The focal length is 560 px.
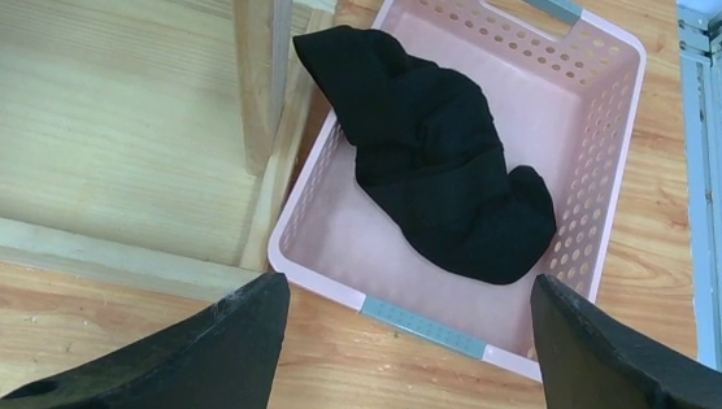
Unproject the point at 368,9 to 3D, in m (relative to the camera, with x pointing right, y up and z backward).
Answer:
(0.008, 0.172, -0.500)

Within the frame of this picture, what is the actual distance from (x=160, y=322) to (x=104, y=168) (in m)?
0.12

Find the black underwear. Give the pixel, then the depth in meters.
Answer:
(444, 160), 0.400 meters

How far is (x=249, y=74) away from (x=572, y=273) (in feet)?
0.85

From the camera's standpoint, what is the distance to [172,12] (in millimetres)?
458

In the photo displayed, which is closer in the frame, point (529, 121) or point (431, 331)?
point (431, 331)

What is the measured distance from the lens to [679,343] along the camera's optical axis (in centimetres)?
44.7

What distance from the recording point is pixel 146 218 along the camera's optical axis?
0.40m

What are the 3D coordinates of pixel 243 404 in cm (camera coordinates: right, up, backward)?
(-2.3, -4.1, -11.7)

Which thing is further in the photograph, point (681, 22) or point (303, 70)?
point (681, 22)

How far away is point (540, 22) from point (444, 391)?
1.028 ft

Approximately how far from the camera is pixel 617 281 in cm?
45.6

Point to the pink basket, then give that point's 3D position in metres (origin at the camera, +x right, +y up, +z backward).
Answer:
(425, 329), at (0.039, -0.074, -0.329)

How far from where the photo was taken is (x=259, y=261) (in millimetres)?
358

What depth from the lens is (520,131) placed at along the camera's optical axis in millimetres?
485

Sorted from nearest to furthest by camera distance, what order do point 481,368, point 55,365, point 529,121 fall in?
point 55,365, point 481,368, point 529,121

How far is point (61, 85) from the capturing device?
0.42m

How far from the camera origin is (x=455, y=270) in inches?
16.22

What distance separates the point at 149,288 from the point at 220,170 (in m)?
0.10
